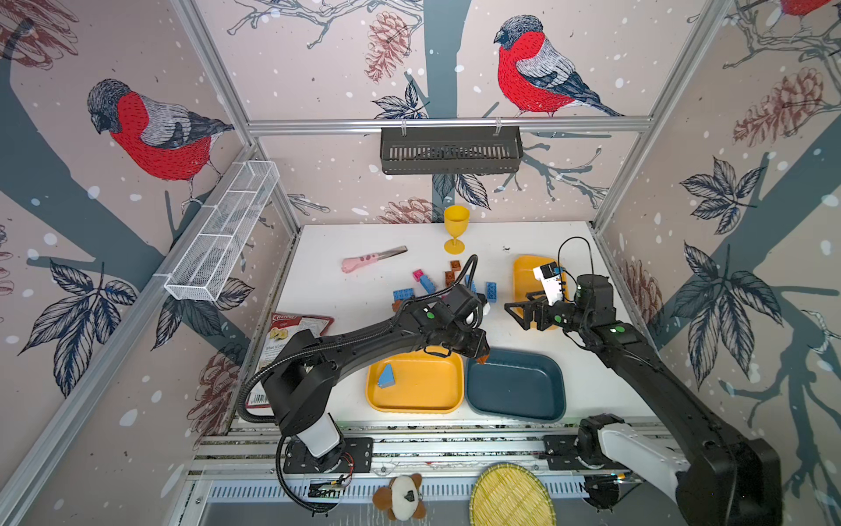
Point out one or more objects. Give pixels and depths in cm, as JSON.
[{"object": "blue lego brick slanted", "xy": [386, 379], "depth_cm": 84.4}, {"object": "yellow plastic goblet", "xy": [455, 246], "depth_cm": 118.1}]
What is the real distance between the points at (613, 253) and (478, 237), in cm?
51.2
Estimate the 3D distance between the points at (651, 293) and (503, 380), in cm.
54.8
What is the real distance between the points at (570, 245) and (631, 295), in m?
0.258
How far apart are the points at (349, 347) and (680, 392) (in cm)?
49.9
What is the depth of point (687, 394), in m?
0.471
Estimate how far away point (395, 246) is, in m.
1.192
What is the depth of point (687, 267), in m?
0.827
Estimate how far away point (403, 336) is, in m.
0.547
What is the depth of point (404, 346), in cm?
56.0
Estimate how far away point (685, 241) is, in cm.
84.0
